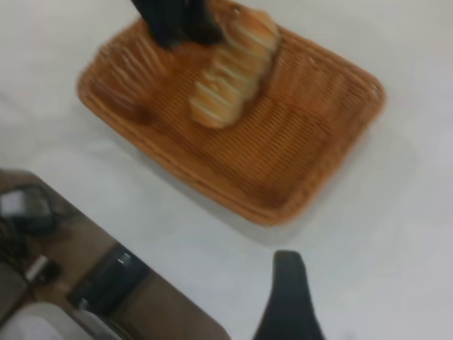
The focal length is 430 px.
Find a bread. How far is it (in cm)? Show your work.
Position in the image: (243, 59)
Opposite edges: (212, 60), (261, 79)
Apparent size = √((261 - 212)² + (79 - 60)²) = 53 px
Physical size ≈ 6.2 cm
Depth = focal length × physical size / apparent size = 430 × 6.2 / 53 = 50.3 cm
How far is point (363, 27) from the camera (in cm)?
56.8
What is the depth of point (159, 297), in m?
1.29
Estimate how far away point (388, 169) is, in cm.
49.6
